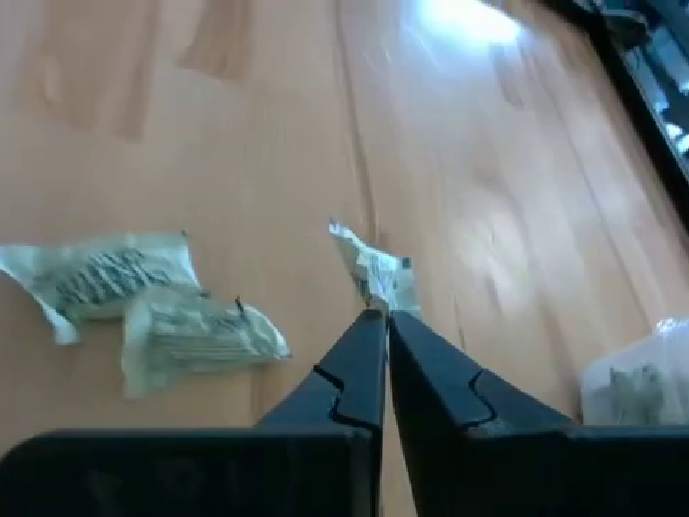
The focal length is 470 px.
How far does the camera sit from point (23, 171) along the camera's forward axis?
5.87 inches

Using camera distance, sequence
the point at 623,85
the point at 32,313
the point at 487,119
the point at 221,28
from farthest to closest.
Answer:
the point at 623,85
the point at 487,119
the point at 221,28
the point at 32,313

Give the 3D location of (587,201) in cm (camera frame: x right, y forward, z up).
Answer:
(17.9, 34.0, 4.2)

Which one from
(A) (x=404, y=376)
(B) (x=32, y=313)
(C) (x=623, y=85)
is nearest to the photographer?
(A) (x=404, y=376)

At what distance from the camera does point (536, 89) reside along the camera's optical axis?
1.268ft

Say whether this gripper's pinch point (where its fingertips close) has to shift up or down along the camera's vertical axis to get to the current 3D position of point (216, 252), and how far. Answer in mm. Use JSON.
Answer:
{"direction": "up", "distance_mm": 21}

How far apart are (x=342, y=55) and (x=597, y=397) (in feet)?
0.745

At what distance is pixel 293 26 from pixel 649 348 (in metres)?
0.241

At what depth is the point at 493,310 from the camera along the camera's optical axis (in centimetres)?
23.1

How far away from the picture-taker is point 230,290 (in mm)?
166

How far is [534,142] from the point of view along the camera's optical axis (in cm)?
34.0

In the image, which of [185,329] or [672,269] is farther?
[672,269]

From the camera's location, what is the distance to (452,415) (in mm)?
62

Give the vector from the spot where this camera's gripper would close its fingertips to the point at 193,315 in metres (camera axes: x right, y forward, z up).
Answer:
(-0.059, 0.038, 0.001)

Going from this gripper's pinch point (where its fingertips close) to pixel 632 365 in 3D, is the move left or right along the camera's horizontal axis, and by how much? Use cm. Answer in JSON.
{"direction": "right", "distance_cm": 12.5}

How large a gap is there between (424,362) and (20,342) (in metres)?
0.113

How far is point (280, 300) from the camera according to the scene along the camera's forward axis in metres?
0.174

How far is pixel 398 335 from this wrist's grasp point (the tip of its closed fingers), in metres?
0.018

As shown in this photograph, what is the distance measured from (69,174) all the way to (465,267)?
175mm

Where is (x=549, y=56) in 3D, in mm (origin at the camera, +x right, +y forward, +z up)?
(194, 439, 191)

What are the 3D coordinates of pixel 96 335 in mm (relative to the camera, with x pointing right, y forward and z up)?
(-72, 137, -23)

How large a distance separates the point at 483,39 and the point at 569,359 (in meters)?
0.269

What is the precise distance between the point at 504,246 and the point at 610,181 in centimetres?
18.2

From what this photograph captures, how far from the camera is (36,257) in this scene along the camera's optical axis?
0.431ft

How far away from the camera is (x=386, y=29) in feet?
1.011

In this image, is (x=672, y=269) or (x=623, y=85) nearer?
(x=672, y=269)

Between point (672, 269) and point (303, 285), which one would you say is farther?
point (672, 269)
